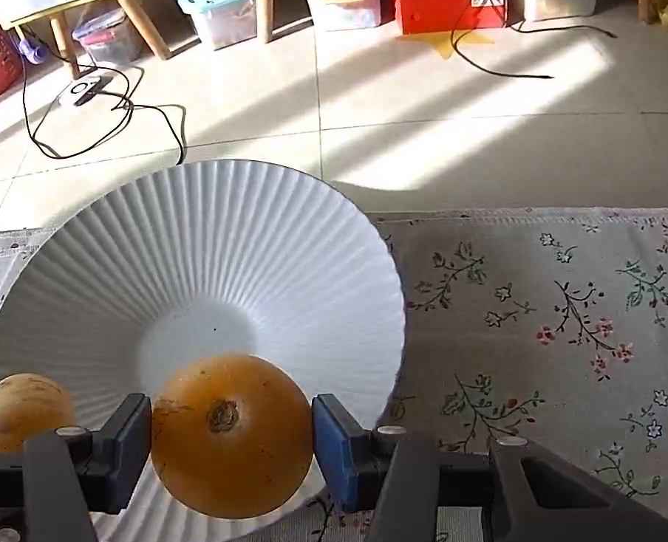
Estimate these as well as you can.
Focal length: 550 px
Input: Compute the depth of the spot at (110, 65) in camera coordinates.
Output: ~109.1 cm
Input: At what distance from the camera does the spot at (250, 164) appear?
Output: ~29.5 cm
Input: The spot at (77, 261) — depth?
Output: ~28.3 cm
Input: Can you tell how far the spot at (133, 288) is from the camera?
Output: ~28.7 cm
